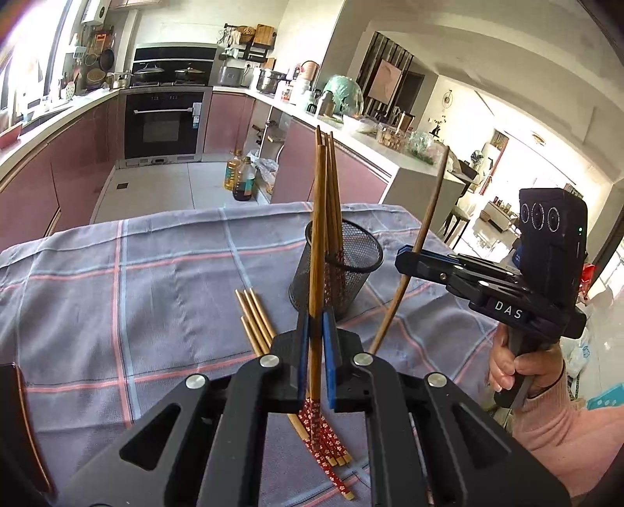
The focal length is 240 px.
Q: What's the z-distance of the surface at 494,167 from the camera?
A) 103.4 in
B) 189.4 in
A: B
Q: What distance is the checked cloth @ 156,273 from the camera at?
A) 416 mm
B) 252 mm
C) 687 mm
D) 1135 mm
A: B
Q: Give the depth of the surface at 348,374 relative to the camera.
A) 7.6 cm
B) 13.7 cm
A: A
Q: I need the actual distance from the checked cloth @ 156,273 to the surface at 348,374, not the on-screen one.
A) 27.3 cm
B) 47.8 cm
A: A
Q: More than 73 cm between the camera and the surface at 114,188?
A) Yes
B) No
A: A
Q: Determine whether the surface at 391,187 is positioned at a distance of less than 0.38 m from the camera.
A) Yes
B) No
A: B
